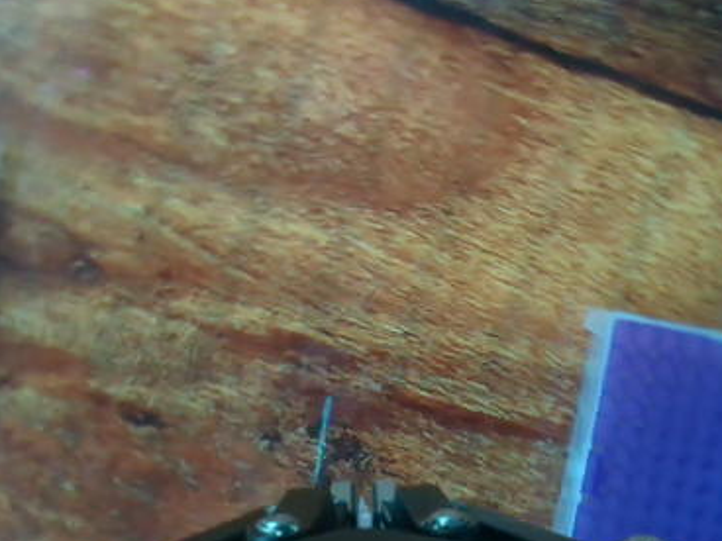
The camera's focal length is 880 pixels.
The camera sees point (473,185) at a depth of 38 cm.
Judging by eye, point (18,334) is 39 cm from the camera.
Point (30,112) has a depth from the camera of 38 cm.
Measured in 3D, the distance from point (116,136) to point (18,334) is 10 cm.
